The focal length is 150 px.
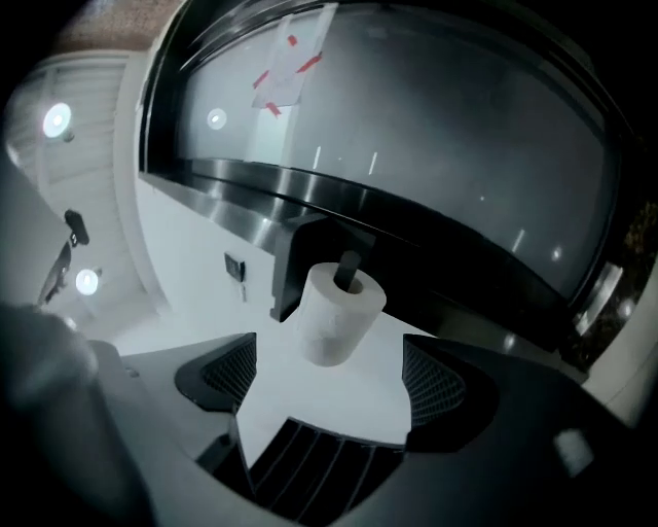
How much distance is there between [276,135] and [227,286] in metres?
0.61

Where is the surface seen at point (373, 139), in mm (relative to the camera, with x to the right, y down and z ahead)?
(118, -321, 336)

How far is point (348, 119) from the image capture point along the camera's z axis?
33.7 cm

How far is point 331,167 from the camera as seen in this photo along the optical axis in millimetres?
414

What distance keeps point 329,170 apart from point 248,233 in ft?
0.96

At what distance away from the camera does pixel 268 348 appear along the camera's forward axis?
0.63 metres

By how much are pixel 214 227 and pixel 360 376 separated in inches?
28.74

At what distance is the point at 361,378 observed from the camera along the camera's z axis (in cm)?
45.8

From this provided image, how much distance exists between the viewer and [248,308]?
0.57 meters

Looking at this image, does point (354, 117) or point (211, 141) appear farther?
point (211, 141)

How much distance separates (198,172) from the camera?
26.39 inches

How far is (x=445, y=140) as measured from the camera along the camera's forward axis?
0.865 ft

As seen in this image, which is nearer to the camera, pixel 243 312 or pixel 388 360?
pixel 388 360

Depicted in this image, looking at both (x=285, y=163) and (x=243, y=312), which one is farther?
(x=243, y=312)

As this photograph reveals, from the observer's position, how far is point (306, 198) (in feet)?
1.54

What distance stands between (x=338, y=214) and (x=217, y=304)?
2.564 feet

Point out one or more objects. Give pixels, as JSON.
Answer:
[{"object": "roll", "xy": [337, 315]}, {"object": "dark spindle", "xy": [350, 265]}]

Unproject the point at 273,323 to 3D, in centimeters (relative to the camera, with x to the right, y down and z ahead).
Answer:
(-19.9, 22.5, 52.6)
